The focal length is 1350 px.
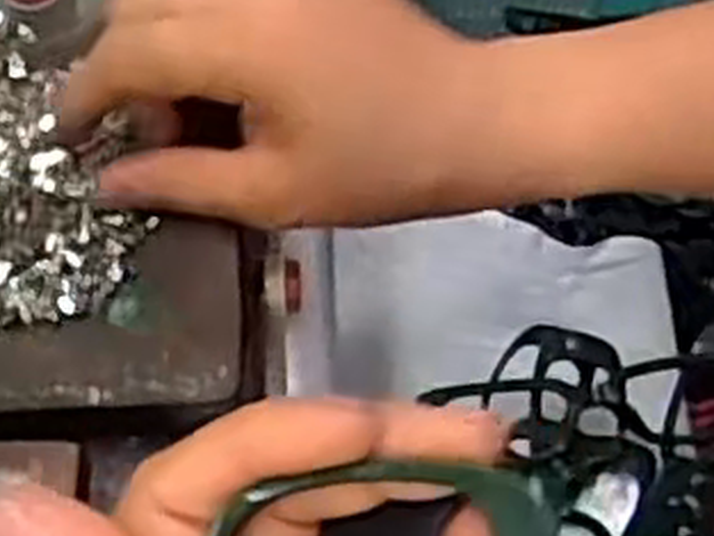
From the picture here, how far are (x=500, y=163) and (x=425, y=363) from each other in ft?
0.96

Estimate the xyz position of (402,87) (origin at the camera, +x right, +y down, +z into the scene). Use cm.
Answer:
(1.3, -5.3, 39.8)

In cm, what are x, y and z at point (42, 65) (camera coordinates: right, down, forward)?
(-11.0, -7.1, 46.8)

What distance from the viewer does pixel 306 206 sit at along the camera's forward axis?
41.3cm

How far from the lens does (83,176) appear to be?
1.444 feet

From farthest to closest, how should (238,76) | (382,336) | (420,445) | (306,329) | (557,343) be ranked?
(382,336), (557,343), (306,329), (238,76), (420,445)

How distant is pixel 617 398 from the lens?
599 mm

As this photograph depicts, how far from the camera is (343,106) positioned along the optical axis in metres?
0.39

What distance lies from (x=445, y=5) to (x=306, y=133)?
123.6 centimetres

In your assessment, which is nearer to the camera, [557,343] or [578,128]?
[578,128]

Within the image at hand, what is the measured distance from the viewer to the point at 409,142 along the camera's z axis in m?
0.41

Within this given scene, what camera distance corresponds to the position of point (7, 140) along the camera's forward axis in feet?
1.47

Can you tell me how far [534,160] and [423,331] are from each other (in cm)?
30.9

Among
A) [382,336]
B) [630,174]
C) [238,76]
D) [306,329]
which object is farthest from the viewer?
[382,336]

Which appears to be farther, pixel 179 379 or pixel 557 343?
pixel 557 343

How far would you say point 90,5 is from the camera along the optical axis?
1.546 feet

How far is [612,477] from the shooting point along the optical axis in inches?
23.65

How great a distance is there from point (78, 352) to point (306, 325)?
0.11m

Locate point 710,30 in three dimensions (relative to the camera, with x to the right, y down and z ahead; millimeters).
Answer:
(111, -74, 435)

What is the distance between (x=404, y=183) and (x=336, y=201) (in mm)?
21

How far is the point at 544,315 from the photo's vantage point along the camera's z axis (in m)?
0.76

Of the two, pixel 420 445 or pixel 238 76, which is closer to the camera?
pixel 420 445

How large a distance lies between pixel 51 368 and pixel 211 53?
0.11 meters
